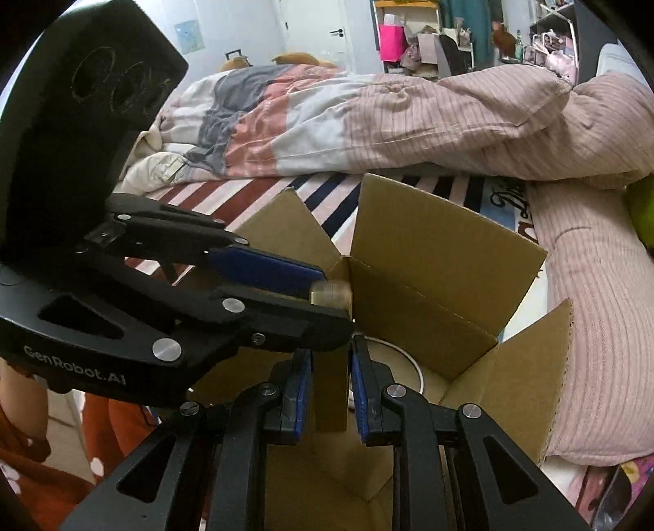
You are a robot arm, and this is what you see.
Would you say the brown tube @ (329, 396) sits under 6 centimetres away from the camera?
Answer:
nope
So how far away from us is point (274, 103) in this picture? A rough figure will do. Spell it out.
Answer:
forty-six centimetres
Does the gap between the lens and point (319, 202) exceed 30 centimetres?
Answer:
yep
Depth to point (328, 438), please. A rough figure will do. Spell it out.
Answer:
twenty centimetres
